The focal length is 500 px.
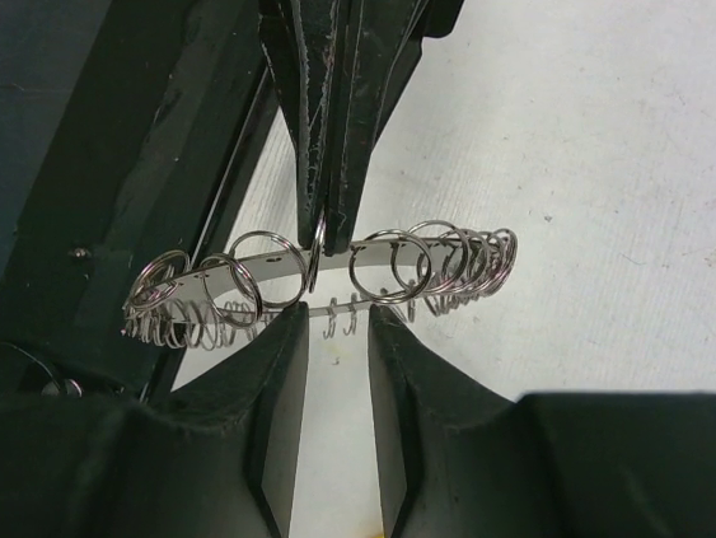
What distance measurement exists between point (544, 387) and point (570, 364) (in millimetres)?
25

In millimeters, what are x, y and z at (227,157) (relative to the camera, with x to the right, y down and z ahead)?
(-101, -86, 381)

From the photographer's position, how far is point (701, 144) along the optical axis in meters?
0.384

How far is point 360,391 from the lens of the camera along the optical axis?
1.194 ft

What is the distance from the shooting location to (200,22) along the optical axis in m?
0.389

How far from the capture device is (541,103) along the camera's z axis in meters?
0.386

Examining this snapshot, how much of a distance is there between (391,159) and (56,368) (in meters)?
0.288

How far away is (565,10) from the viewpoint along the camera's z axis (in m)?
0.393

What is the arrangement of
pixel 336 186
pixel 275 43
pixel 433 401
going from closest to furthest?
pixel 433 401 < pixel 336 186 < pixel 275 43

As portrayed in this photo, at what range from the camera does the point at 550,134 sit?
1.258 ft

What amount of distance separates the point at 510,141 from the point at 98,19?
0.341 m

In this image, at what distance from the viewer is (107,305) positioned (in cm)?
36.8

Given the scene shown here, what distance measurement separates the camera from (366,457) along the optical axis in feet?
1.179

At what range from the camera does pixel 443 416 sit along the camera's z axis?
68 mm

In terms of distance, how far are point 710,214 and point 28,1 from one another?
0.561 metres

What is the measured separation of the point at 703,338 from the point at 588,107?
19.2 centimetres

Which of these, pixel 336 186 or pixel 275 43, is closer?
pixel 336 186

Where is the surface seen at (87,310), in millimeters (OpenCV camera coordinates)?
(-202, 31, 367)

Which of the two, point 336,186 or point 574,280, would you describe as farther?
point 574,280

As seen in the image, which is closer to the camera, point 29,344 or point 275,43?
point 275,43

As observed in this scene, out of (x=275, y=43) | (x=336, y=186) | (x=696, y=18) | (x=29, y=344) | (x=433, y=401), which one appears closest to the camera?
(x=433, y=401)

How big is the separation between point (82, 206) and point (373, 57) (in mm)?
344

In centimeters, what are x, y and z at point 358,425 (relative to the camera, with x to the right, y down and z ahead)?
(0.0, 11.2, 36.1)
